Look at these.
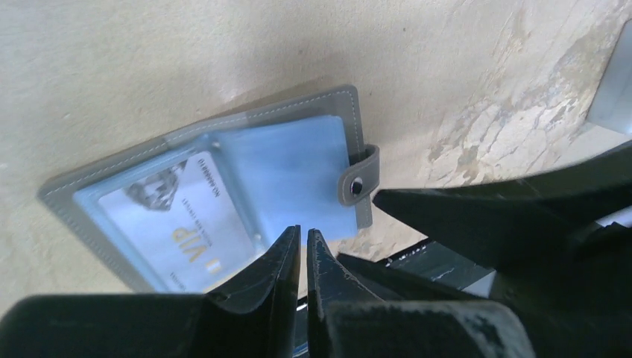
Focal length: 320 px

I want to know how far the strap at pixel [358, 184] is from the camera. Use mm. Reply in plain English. The range from the camera to the strap at pixel [358, 184] is 168 millimeters.
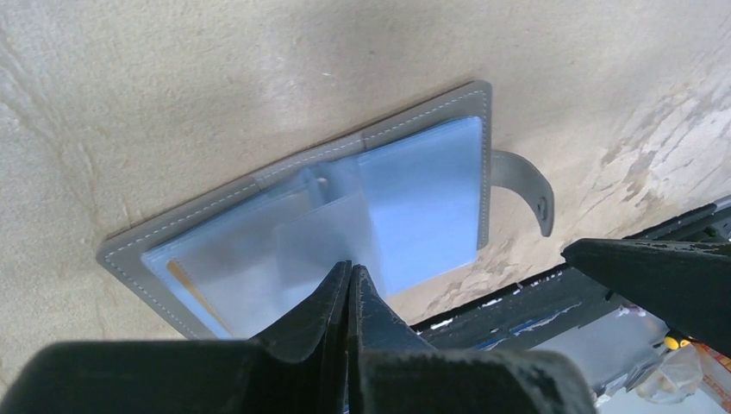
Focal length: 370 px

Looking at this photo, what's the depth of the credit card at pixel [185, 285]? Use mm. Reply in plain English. The camera sees the credit card at pixel [185, 285] at a depth of 144 millimeters.
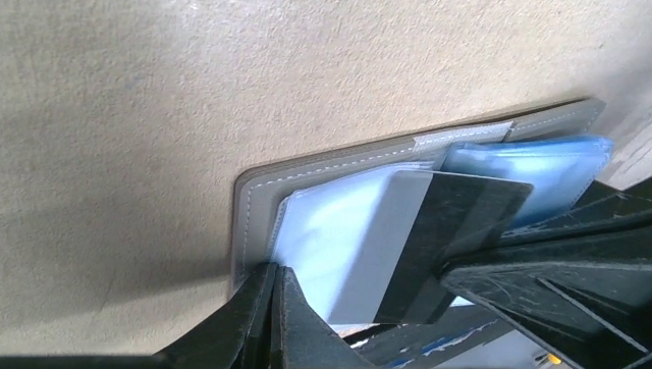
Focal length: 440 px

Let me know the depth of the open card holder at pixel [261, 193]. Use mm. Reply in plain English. Looking through the camera, the open card holder at pixel [261, 193] is about 121 millimeters away.
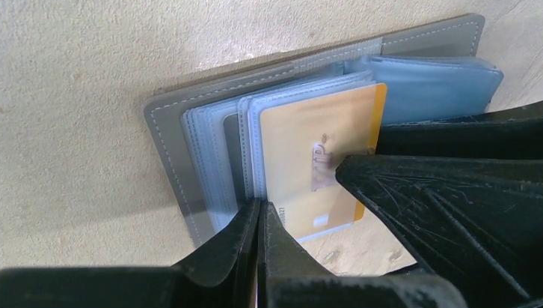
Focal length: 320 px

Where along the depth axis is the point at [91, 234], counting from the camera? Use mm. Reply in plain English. The point at [91, 234] has a depth from the camera of 138 millimeters.
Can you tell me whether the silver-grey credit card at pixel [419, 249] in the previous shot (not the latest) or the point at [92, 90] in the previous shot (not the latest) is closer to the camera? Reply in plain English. Comparing the silver-grey credit card at pixel [419, 249] in the previous shot (not the latest) with the point at [92, 90] in the previous shot (not the latest), the nearer to the camera is the point at [92, 90] in the previous shot (not the latest).
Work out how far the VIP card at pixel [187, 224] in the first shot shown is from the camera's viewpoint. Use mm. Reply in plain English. In camera coordinates, the VIP card at pixel [187, 224] in the first shot shown has a depth of 175 millimeters.
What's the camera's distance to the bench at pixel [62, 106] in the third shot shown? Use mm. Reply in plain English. From where the picture was taken, the bench at pixel [62, 106] in the third shot shown is about 78 millimeters away.
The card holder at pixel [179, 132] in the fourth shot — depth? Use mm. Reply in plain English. In camera coordinates, the card holder at pixel [179, 132] in the fourth shot has a depth of 127 millimeters.
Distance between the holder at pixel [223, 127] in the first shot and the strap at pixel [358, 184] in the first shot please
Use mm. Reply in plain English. The holder at pixel [223, 127] in the first shot and the strap at pixel [358, 184] in the first shot sit about 75 millimeters from each other.
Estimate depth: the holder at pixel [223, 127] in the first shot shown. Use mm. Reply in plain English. The depth of the holder at pixel [223, 127] in the first shot shown is 164 millimeters.
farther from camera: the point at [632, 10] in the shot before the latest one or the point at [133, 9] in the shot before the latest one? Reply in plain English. Comparing the point at [133, 9] in the shot before the latest one and the point at [632, 10] in the shot before the latest one, the more distant object is the point at [632, 10] in the shot before the latest one.
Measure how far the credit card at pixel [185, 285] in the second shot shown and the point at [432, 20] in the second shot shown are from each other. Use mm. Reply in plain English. The estimated distance from the point at [432, 20] in the second shot shown to the credit card at pixel [185, 285] in the second shot shown is 136 millimeters.
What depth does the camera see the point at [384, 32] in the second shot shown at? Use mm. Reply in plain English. Relative to the camera, the point at [384, 32] in the second shot shown sits at a depth of 125 millimeters.
